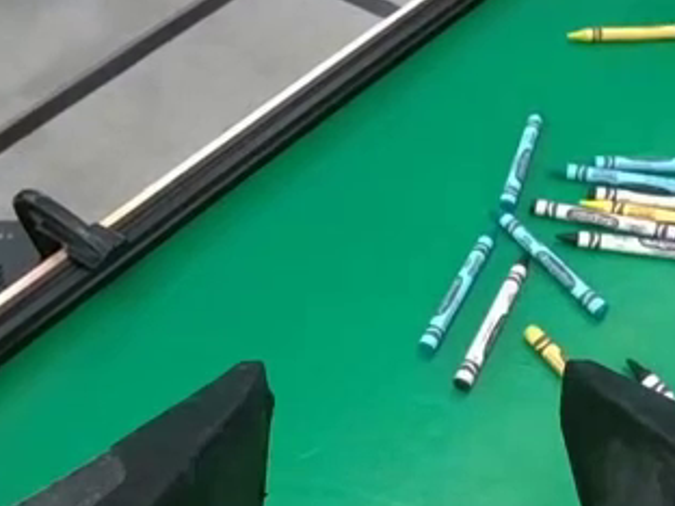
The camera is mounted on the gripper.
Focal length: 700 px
Can you tell how far point <94, 491> is from the camera? No need to be exact.
Answer: 7 centimeters
How far is point <156, 280> from me, looking through this camera? No need to be exact.
Answer: 39 centimeters
Check if point <667, 104> is closer to camera than point <368, 377>. True or false?
Answer: false
